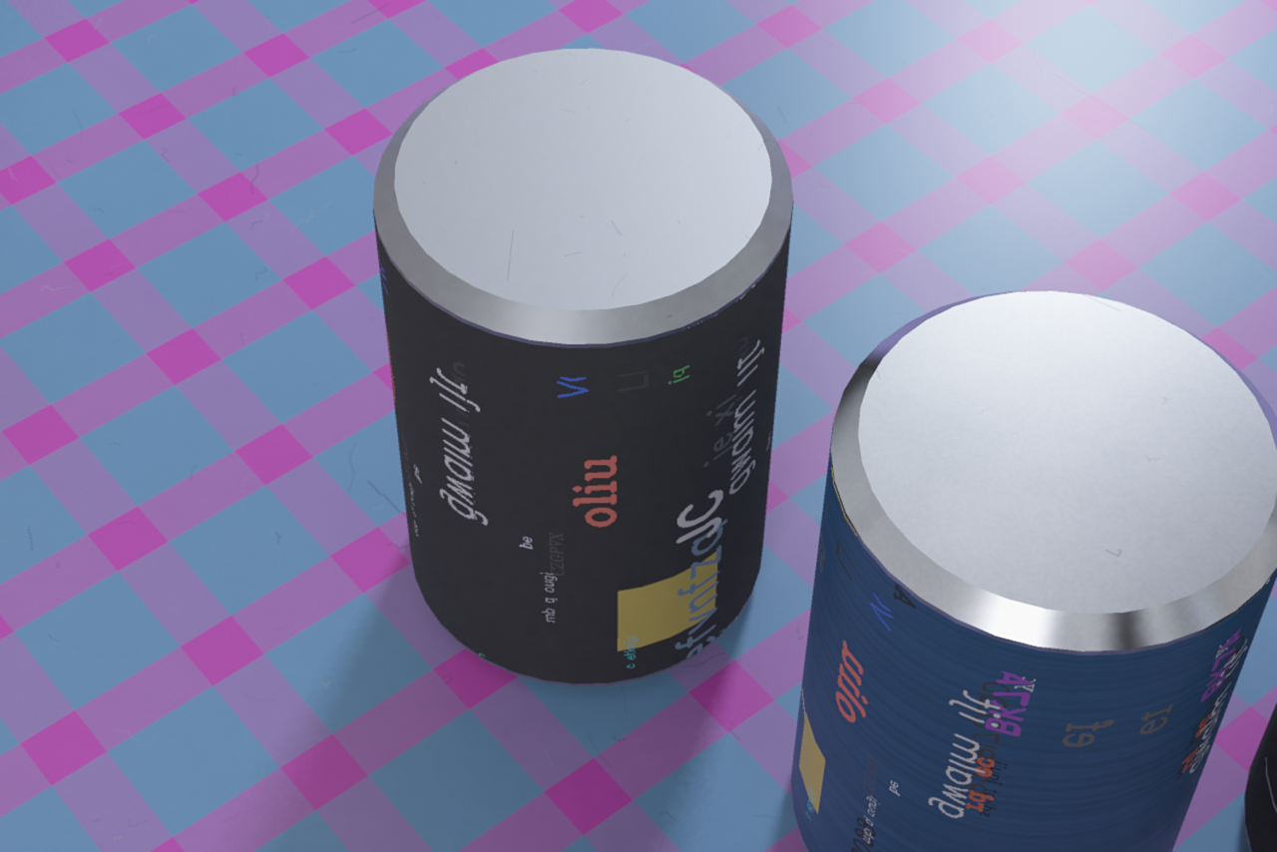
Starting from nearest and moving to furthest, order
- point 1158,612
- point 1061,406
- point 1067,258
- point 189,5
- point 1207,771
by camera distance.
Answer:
point 1158,612, point 1061,406, point 1207,771, point 1067,258, point 189,5

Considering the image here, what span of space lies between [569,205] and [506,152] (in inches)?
0.68

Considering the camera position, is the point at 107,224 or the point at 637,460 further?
the point at 107,224

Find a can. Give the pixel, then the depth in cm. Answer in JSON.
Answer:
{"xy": [585, 357], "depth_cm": 37.8}

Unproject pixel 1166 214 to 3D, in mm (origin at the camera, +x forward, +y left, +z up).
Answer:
(548, -128, 51)

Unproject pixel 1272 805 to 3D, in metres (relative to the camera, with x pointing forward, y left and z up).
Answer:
(0.417, -0.117, -0.070)

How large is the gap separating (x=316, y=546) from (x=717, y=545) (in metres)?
0.095

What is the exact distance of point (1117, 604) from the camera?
0.338m

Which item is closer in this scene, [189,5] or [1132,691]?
[1132,691]

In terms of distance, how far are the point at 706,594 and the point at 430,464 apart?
6.3 cm

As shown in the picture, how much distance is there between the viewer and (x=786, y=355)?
20.36 inches

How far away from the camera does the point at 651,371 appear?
1.260 ft

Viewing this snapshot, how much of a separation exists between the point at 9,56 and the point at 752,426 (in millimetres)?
262

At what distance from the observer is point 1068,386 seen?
36.6 cm

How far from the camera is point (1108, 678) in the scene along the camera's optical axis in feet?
1.126

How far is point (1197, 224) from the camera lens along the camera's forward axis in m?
0.546

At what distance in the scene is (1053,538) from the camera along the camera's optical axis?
0.346 m

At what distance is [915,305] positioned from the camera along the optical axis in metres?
0.528
